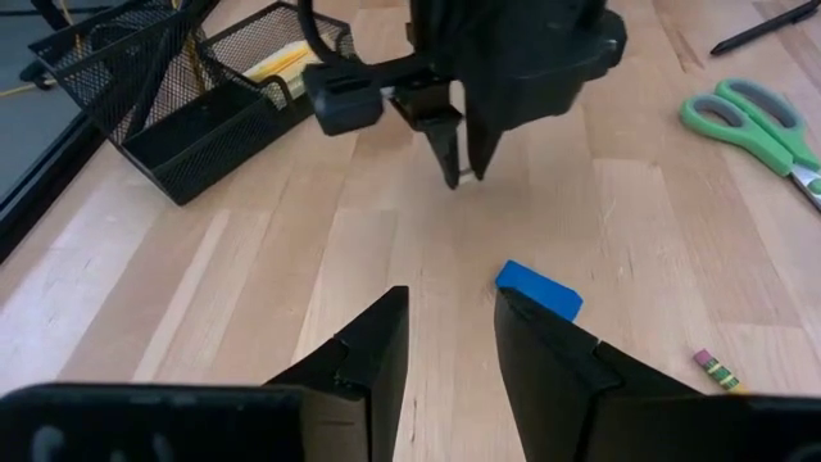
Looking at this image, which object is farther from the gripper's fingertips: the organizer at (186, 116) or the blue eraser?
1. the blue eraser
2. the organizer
2.

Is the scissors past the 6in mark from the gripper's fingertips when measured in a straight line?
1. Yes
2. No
1.

